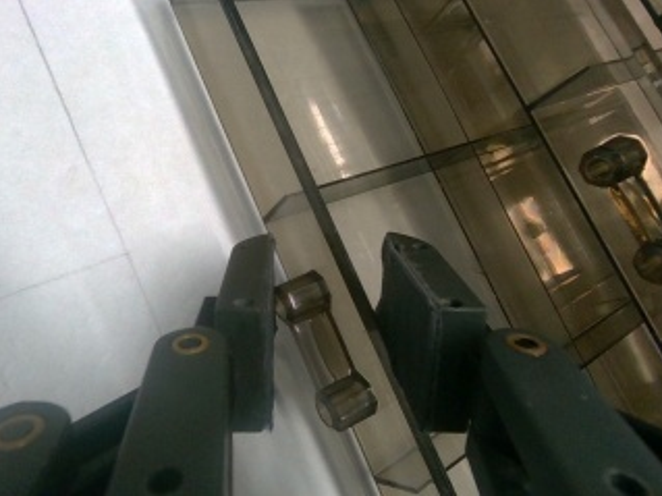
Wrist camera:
Would you say the spot at pixel 308,104 sits under 30 centimetres away from the camera? Reply YES or NO. YES.
Would you say the spot at pixel 23,23 sits under 7 centimetres away from the camera? Reply YES or NO. NO.
Would you say the spot at pixel 94,108 sits under 27 centimetres away from the camera? Reply YES or NO. YES.
Would you say the spot at pixel 36,23 sits under 6 centimetres away from the camera? Reply YES or NO. NO.
Would you say the spot at pixel 623,250 sits under 30 centimetres away from the camera? Reply YES or NO. YES.
Would you say the spot at pixel 206,252 sits under 5 centimetres away from the camera? Reply YES or NO. NO.
Tell me the distance between the camera and the spot at pixel 5,393. (in cm) 8.9
